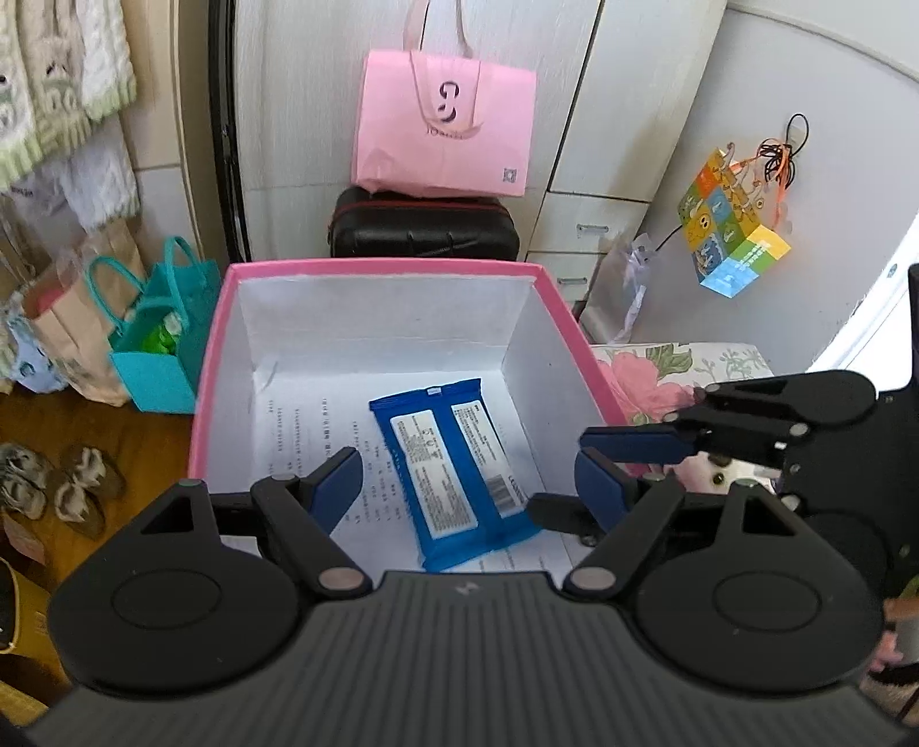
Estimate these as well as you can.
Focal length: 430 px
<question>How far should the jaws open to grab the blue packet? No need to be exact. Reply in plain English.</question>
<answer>My estimate is 7 centimetres.</answer>
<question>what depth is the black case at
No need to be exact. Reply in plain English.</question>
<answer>Roughly 73 centimetres from the viewpoint.</answer>
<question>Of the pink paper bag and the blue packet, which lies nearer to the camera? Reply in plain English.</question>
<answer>The blue packet is the nearer one.</answer>
